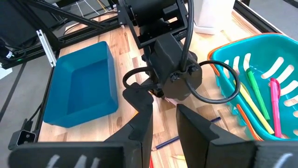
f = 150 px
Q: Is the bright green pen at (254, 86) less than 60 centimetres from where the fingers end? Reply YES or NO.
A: YES
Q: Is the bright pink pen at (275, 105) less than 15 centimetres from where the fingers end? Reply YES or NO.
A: NO
